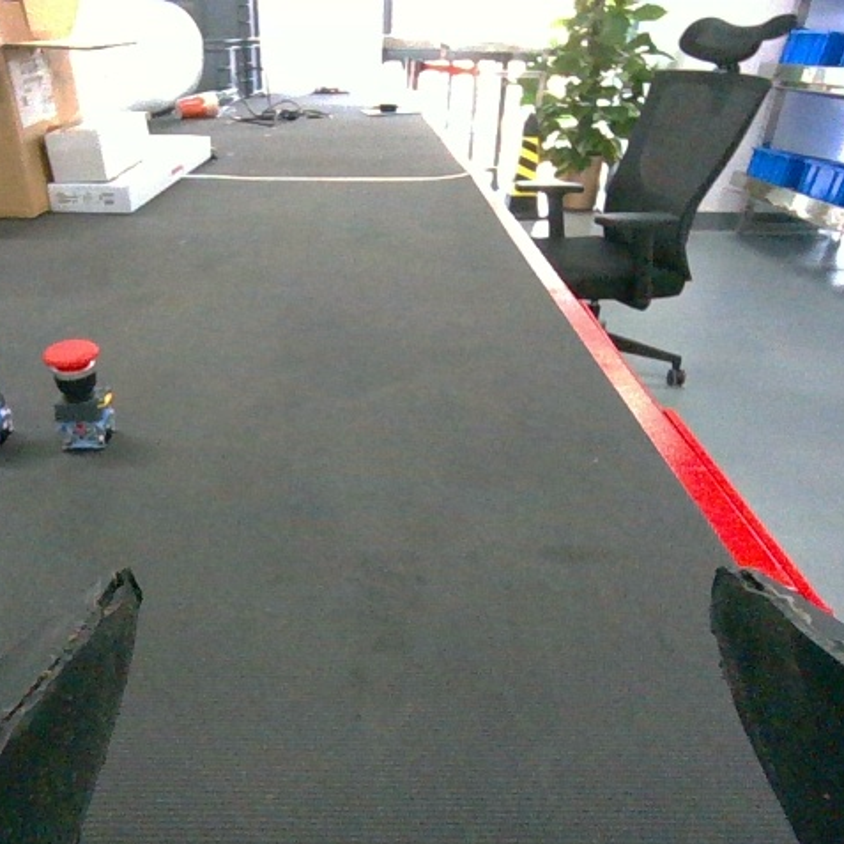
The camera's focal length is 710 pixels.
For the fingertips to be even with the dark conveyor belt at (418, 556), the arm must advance 0.268 m.
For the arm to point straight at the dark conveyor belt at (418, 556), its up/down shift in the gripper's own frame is 0.212 m down.
